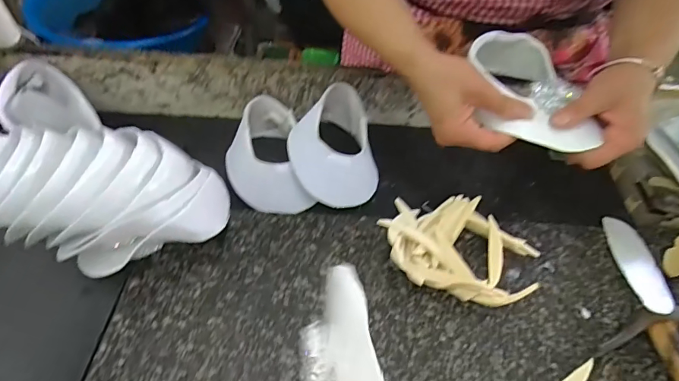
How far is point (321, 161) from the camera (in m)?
0.526
